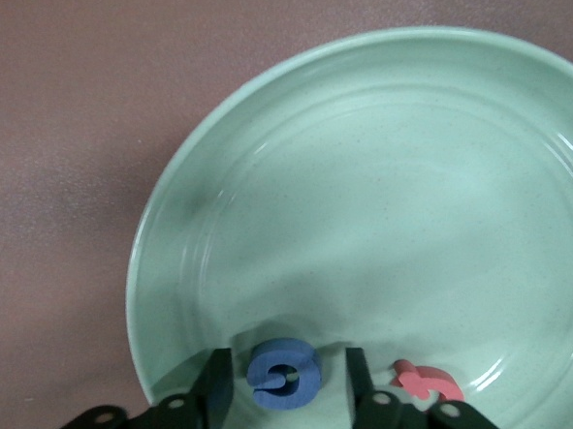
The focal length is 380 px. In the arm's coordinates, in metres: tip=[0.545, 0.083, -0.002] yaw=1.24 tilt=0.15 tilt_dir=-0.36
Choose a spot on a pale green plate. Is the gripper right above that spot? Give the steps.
Pale green plate: at (401, 195)
Going straight down, the gripper lands at: (287, 366)
Gap right in the picture ≈ 0.046 m
Gap up in the picture ≈ 0.076 m
Picture right, in the arm's axes = (cos(yaw), sin(yaw)) = (cos(1.24), sin(1.24)) = (0.325, 0.946)
Picture up, in the arm's axes = (-sin(yaw), cos(yaw)) = (-0.946, 0.325)
Move = gap right * picture right + gap up * picture up = 0.046 * (0.325, 0.946) + 0.076 * (-0.946, 0.325) = (-0.057, 0.068) m
Target = tip + move = (0.545, 0.083) + (-0.057, 0.068) = (0.488, 0.151) m
Length of the move = sqrt((-0.057)^2 + 0.068^2) = 0.089 m
Lined up (within 0.02 m)? 0.089 >= 0.02, so no
